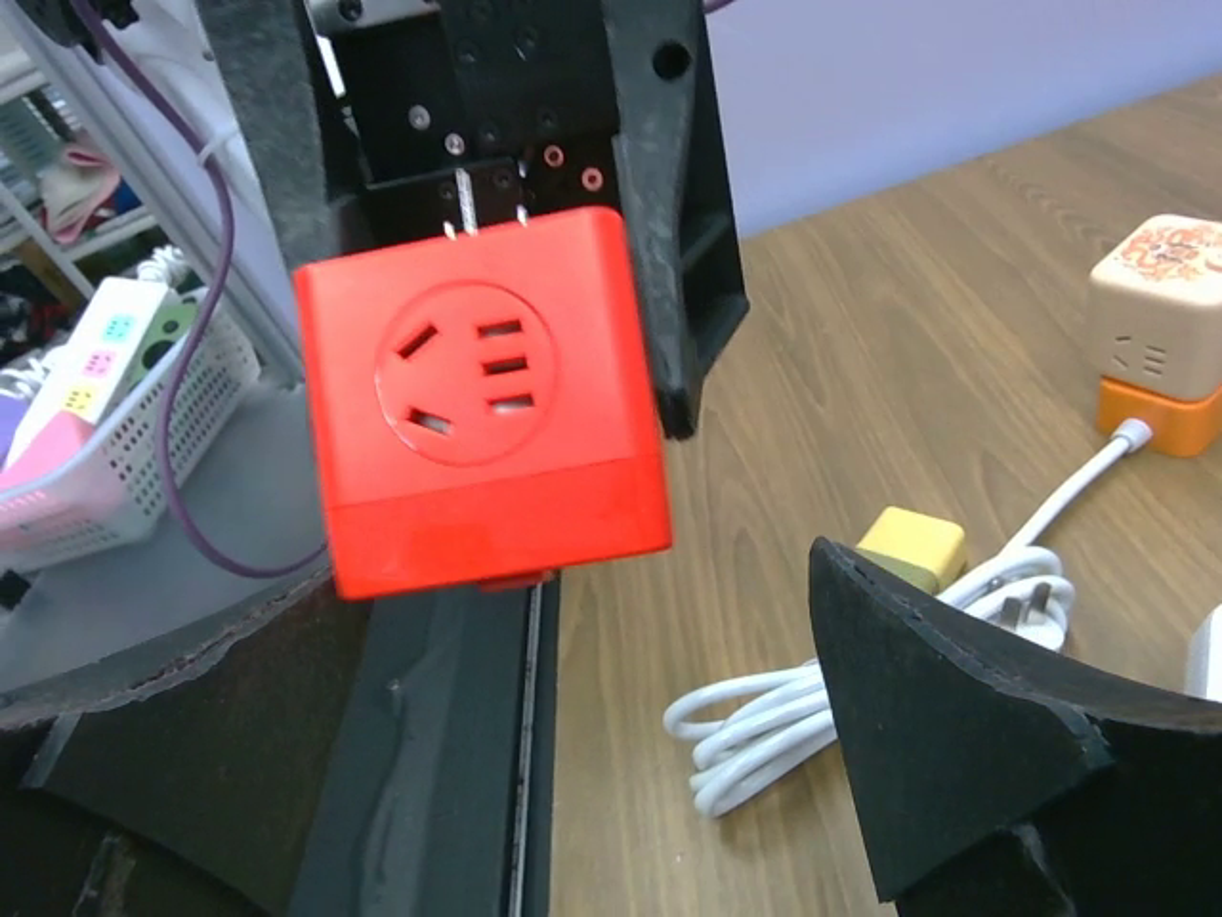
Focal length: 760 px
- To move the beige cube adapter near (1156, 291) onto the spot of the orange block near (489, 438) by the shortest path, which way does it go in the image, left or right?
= left
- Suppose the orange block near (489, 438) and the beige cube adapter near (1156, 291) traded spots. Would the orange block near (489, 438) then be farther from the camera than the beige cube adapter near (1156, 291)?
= yes
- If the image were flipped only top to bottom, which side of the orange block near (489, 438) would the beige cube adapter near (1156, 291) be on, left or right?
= right
